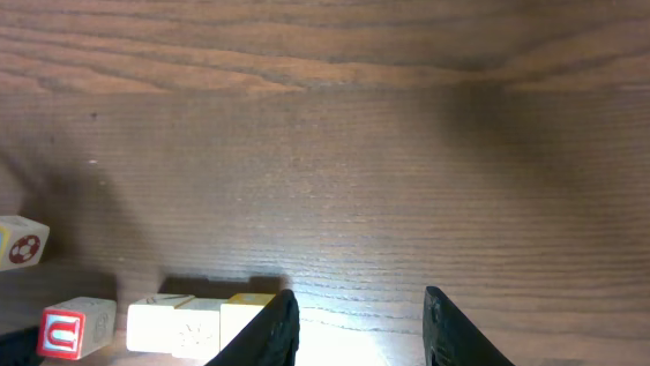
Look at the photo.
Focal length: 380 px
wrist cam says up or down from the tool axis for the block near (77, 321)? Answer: down
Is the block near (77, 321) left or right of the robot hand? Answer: left
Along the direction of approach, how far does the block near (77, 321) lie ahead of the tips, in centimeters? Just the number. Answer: 10.6
